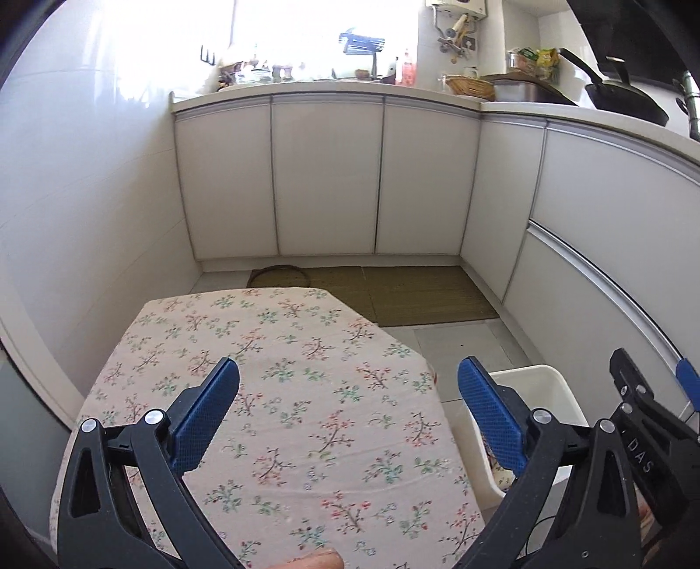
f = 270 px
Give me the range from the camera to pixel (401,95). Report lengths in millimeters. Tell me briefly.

From where the picture was taken, pixel (401,95) is about 789 millimeters away.

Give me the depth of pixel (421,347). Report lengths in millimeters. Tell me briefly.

The camera sees pixel (421,347) at a depth of 826 millimeters.

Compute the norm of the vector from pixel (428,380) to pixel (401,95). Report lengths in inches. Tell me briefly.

The Euclidean distance from pixel (428,380) to pixel (401,95) measures 36.5 inches.

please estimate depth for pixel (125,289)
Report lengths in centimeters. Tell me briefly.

The camera sees pixel (125,289) at a depth of 59.9 centimeters.

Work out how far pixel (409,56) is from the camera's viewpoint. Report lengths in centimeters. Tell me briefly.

The estimated depth of pixel (409,56) from the camera is 111.3 centimeters.

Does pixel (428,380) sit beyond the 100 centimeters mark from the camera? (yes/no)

No

